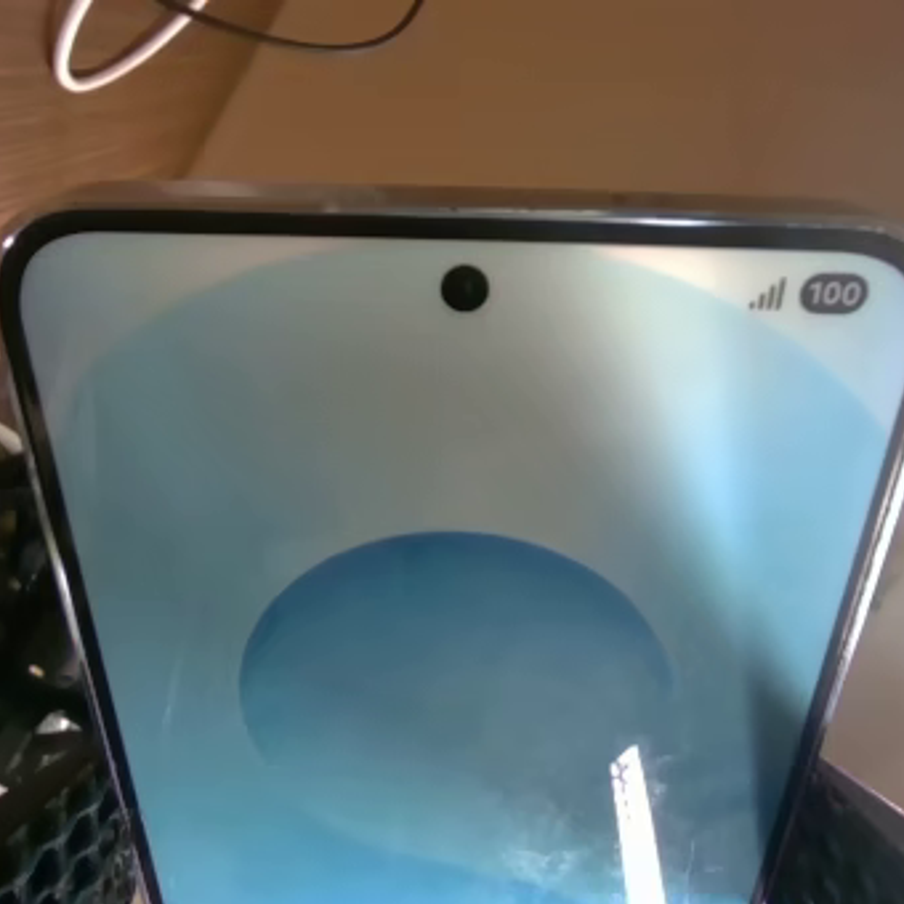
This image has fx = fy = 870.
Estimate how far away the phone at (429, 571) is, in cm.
7.8
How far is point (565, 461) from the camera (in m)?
0.072
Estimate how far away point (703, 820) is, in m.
0.090
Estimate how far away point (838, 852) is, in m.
0.081
